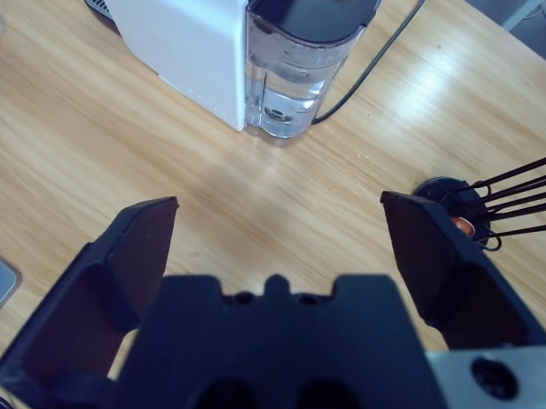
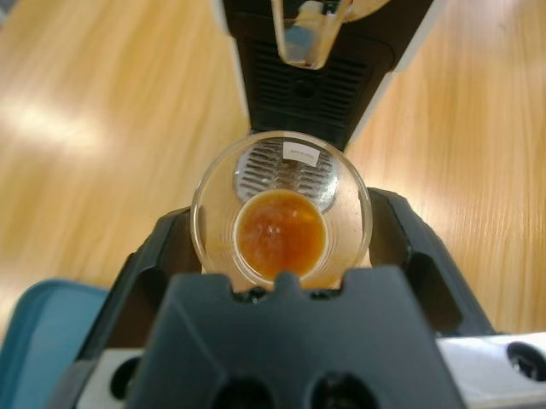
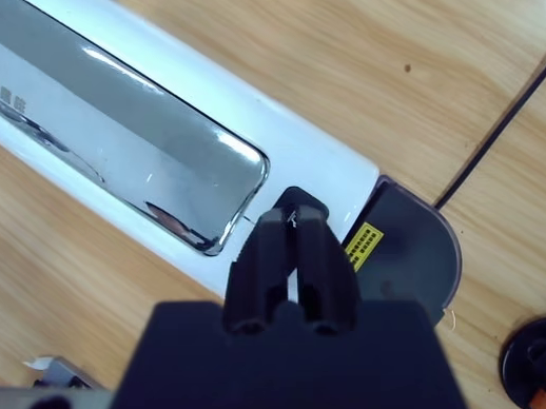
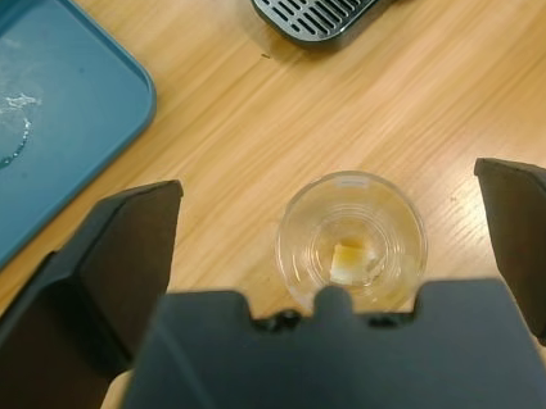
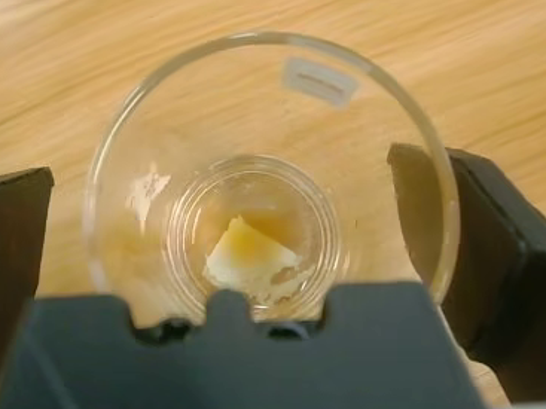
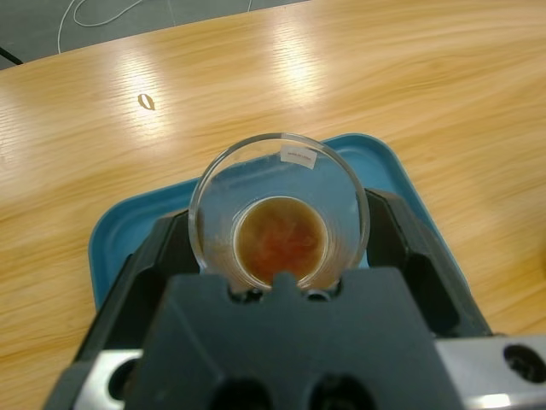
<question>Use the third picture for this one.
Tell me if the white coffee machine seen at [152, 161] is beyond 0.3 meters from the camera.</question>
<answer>no</answer>
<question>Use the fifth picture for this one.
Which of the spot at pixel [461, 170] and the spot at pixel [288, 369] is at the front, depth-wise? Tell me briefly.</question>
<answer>The spot at pixel [288, 369] sits closer.</answer>
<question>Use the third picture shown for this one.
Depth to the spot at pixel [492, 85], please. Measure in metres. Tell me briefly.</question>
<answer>It's about 0.310 meters away.</answer>
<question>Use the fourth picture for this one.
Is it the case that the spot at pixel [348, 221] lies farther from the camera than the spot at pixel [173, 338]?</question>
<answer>yes</answer>
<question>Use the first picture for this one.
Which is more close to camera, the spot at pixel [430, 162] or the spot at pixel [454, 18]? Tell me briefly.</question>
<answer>The spot at pixel [430, 162], by the look of it.</answer>
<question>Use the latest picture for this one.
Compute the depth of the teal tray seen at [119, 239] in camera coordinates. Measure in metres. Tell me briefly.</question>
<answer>Its depth is about 0.188 meters.</answer>
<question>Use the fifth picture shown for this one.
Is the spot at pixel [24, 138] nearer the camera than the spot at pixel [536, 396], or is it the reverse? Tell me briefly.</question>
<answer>The spot at pixel [536, 396] is the nearer one.</answer>
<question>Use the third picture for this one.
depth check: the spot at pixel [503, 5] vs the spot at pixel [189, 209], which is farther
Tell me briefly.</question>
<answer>Looks like the spot at pixel [503, 5].</answer>
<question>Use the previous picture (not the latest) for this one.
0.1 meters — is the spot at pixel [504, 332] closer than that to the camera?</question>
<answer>yes</answer>
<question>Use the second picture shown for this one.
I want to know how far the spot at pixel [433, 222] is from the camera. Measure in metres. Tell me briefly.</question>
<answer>0.236 meters from the camera.</answer>
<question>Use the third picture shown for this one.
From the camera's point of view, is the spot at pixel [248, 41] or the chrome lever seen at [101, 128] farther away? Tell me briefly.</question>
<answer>My answer is the spot at pixel [248, 41].</answer>
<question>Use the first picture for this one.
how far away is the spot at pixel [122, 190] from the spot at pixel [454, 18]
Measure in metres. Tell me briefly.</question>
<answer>Estimated: 0.550 meters.</answer>
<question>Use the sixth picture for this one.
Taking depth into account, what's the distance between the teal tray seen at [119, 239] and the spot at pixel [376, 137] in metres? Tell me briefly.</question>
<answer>Estimated: 0.226 meters.</answer>
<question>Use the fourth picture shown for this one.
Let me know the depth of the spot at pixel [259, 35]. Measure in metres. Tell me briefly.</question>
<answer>Its depth is about 0.298 meters.</answer>
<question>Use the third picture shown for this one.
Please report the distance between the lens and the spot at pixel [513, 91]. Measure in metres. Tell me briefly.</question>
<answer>About 0.306 meters from the camera.</answer>
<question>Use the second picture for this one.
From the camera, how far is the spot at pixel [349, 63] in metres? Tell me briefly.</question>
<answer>Depth: 0.134 meters.</answer>
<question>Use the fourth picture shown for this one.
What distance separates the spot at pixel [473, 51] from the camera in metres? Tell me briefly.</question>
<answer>The camera is 0.263 meters from the spot at pixel [473, 51].</answer>
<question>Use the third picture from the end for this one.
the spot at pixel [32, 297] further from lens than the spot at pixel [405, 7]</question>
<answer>no</answer>
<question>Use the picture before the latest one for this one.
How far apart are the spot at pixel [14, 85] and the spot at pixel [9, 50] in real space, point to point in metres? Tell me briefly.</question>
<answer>I get 0.015 meters.</answer>
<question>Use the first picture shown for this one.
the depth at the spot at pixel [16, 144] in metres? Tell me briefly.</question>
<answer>0.308 meters from the camera.</answer>
